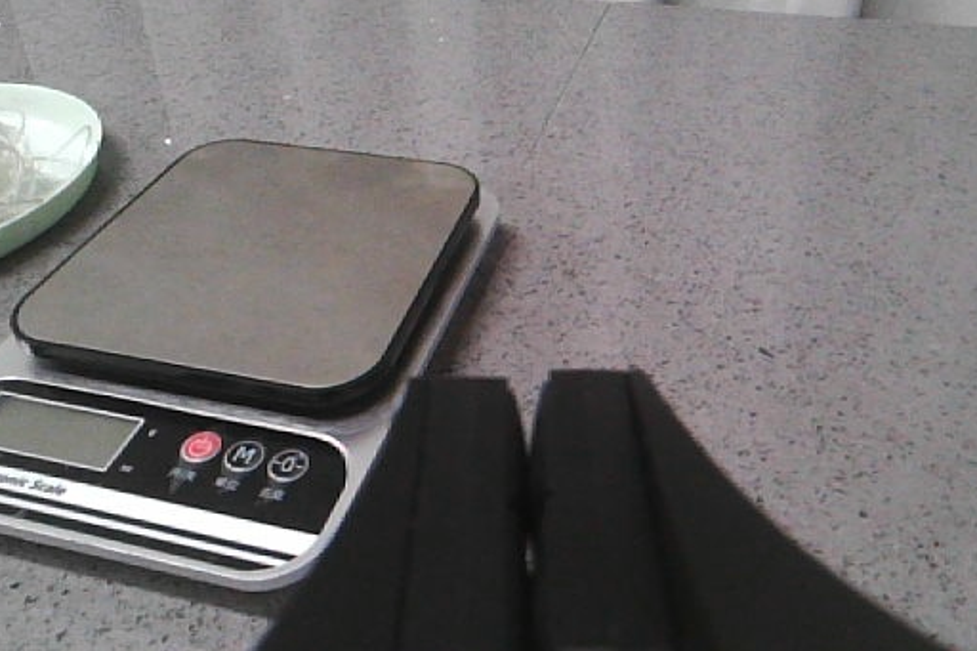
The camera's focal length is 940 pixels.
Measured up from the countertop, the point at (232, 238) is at 4 centimeters.
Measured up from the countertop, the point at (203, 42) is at 0 centimeters.
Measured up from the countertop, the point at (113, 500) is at 2 centimeters.
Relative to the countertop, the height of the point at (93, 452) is 2 centimeters.
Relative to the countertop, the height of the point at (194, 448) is 2 centimeters.
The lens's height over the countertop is 24 centimeters.
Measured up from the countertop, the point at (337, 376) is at 4 centimeters.
